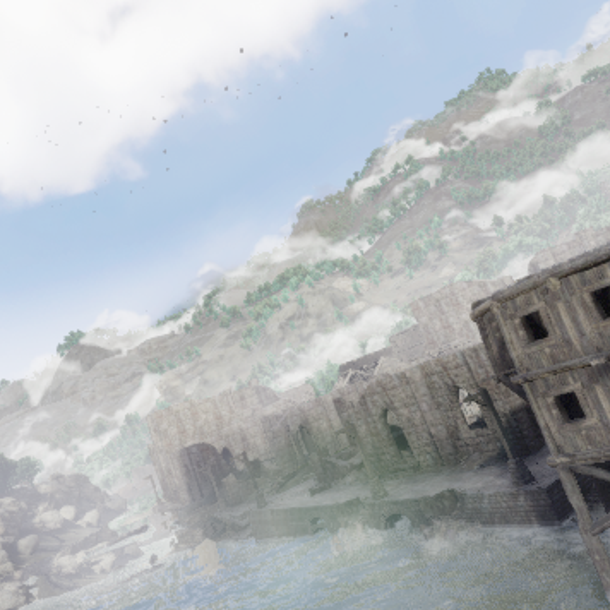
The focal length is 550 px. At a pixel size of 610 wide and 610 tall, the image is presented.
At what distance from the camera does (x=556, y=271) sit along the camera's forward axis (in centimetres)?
1815

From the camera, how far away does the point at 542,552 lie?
23597 millimetres

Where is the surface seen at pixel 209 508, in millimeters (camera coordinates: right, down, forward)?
(-10294, 21492, 56902)

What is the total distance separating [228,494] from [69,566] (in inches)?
1458

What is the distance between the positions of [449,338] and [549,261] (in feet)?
41.9

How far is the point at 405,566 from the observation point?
27616mm

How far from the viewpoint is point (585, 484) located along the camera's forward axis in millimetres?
27073

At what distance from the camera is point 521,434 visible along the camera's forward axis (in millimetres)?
32092

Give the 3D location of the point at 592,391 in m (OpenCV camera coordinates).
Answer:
(8.71, 2.71, 17.96)

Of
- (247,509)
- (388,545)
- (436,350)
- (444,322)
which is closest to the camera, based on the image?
(388,545)

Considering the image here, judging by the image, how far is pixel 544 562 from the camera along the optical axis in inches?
896

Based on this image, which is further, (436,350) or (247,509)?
(436,350)

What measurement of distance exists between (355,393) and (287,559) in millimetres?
31705

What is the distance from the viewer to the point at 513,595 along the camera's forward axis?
21316 mm

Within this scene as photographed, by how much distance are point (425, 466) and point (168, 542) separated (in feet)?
114

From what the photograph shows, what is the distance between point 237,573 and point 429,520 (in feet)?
48.0

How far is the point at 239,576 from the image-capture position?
36293 mm

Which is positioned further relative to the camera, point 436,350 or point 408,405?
point 436,350

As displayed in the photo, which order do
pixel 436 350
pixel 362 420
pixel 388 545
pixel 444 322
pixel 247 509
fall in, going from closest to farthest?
pixel 388 545 → pixel 362 420 → pixel 247 509 → pixel 436 350 → pixel 444 322

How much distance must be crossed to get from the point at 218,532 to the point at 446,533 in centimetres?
3050

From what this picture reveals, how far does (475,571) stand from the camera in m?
24.3

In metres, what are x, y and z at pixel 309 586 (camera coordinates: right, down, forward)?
(0.05, 15.32, 29.84)

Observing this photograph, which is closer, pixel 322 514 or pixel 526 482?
pixel 526 482
